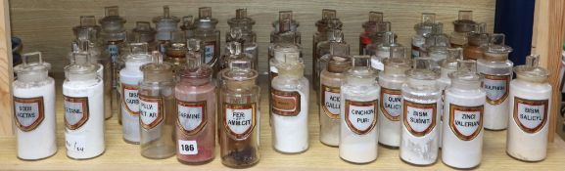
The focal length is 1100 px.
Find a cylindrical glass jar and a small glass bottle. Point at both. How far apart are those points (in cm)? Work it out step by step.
Cylindrical glass jar: at (34, 109), depth ≈ 164.0 cm
Small glass bottle: at (196, 112), depth ≈ 161.2 cm
Gap across the image ≈ 24.3 cm
Depth gap = 164.0 − 161.2 = 2.8 cm
Straight-line distance = √(gap across the image² + depth gap²) = √(24.3² + 2.8²) = 24.5 cm
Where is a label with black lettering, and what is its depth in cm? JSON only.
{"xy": [530, 113], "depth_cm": 164.2}
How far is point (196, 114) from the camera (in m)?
1.613
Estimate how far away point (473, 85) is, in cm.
159.3
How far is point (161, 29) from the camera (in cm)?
197.6
